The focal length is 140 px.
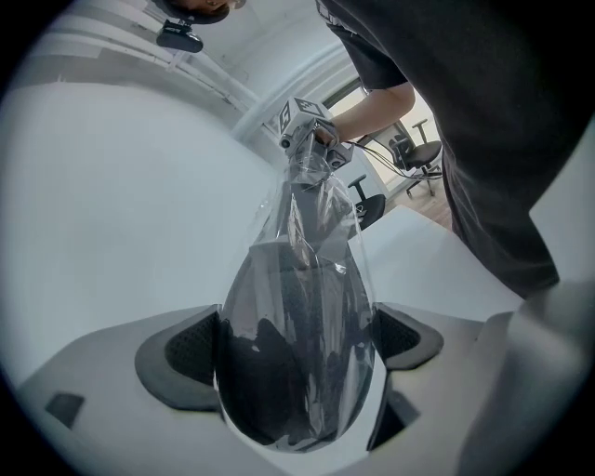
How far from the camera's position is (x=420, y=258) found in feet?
0.855

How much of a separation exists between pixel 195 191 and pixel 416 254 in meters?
0.792

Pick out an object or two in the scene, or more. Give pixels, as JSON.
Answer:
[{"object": "bag", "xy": [298, 316]}]

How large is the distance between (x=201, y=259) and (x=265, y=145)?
210.5 centimetres

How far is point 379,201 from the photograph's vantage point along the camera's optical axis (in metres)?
1.217

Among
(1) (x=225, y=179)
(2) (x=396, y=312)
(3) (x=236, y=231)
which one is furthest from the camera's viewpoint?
(1) (x=225, y=179)

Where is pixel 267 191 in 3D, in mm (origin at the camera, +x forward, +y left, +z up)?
(1168, 268, 408)

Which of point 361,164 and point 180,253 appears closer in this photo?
point 180,253

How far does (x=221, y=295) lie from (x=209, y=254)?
0.462 ft

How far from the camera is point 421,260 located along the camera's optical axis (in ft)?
0.840

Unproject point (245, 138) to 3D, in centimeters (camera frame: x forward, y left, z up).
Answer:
(162.9, 72.1, 138.1)

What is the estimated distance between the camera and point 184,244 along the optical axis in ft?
1.173

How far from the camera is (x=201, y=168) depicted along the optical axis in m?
0.612

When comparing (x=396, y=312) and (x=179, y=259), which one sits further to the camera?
(x=179, y=259)

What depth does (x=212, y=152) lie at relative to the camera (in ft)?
2.634

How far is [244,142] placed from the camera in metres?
1.608

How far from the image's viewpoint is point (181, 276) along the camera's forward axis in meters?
0.304

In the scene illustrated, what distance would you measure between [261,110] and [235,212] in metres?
1.556
